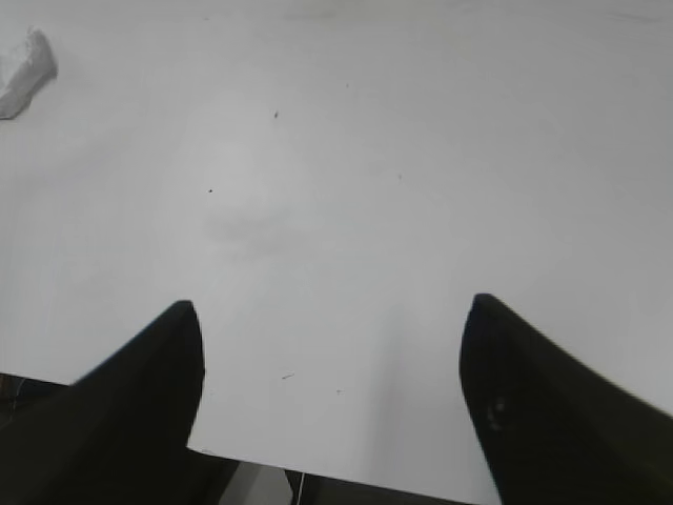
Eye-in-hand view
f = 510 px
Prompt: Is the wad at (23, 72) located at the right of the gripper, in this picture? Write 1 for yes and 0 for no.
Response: 0

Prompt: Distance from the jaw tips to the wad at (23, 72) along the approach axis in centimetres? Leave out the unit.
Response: 24.3

